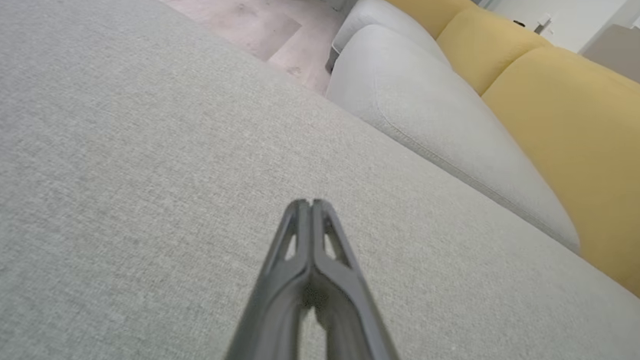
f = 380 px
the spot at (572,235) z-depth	76.4 cm
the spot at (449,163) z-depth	67.4 cm
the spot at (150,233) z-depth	17.5 cm
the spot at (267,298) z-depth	7.1 cm
